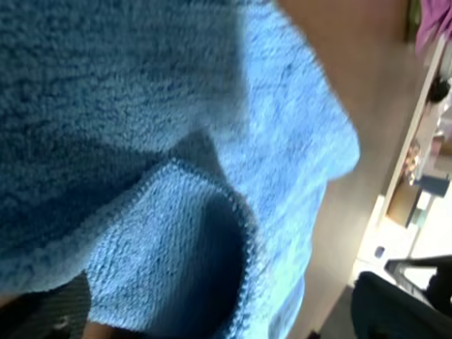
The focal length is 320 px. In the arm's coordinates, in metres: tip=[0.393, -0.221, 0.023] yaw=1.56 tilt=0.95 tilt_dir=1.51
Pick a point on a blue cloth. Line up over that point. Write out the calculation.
Blue cloth: pixel (131, 141)
Where the gripper would land: (147, 248)
Error right in the image ≈ 0.004 m
Error up in the image ≈ 0.038 m
Image right, in the arm's axes = (cos(yaw), sin(yaw)) = (cos(1.56), sin(1.56)) = (0.011, 1.000)
Image up, in the arm's axes = (-sin(yaw), cos(yaw)) = (-1.000, 0.011)
Move = error right × image right + error up × image up = 0.004 × (0.011, 1.000) + 0.038 × (-1.000, 0.011) = (-0.038, 0.004) m
New position = tip + move = (0.393, -0.221) + (-0.038, 0.004) = (0.355, -0.217) m
Distance to move = √((-0.038)² + 0.004²) = 0.038 m
Lined up before moving (within 0.02 m)? 0.038 ≥ 0.02, so no
